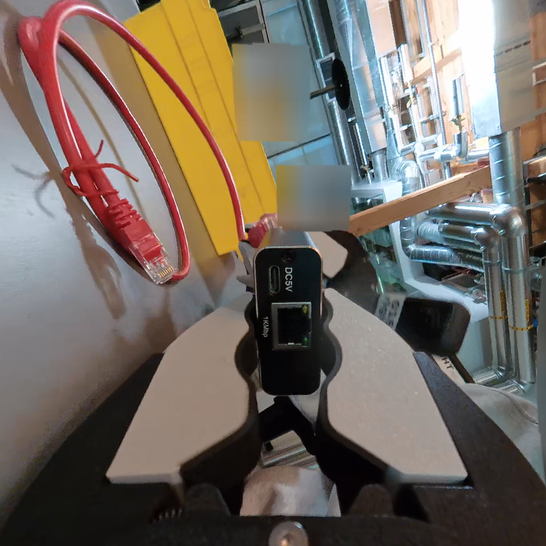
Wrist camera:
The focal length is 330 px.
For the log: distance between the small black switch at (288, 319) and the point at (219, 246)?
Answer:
35.4 centimetres.
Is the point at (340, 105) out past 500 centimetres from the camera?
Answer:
No.
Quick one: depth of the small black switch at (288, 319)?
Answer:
10.8 centimetres.
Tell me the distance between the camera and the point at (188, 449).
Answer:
6.4 centimetres.
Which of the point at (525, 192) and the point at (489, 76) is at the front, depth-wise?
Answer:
The point at (489, 76).
